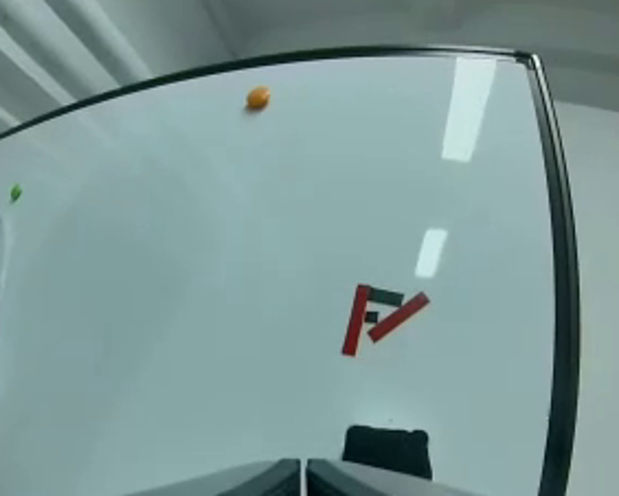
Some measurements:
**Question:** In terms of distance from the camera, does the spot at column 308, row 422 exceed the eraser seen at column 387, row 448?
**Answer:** Yes.

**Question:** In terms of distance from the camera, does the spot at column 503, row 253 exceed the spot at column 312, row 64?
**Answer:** No.

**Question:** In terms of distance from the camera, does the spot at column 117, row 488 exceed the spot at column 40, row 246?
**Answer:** No.

